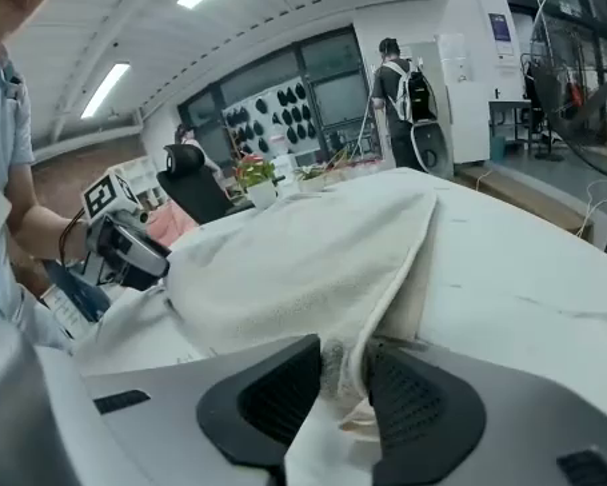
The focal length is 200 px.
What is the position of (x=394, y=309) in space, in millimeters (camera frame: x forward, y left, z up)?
(127, -62, -47)

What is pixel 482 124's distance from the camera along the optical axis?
63.81 inches

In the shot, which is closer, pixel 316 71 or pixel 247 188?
pixel 247 188

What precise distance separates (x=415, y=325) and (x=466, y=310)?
38mm

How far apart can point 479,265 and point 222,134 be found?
14.068 feet

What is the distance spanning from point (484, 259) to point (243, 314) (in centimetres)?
21.5

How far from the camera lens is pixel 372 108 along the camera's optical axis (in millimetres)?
2552

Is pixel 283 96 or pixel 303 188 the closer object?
pixel 303 188

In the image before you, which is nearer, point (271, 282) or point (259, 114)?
point (271, 282)

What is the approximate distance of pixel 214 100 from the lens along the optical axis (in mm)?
3242

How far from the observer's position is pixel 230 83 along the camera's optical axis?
3.03m

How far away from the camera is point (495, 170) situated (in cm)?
160.1

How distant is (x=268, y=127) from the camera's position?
3249 millimetres

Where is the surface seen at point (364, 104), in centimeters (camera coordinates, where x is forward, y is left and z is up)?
(262.9, -86.9, 214.4)

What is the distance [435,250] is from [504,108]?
323.6 centimetres

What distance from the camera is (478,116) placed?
1.60 meters

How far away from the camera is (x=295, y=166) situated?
2968 millimetres

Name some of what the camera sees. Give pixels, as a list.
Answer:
- towel (318, 253)
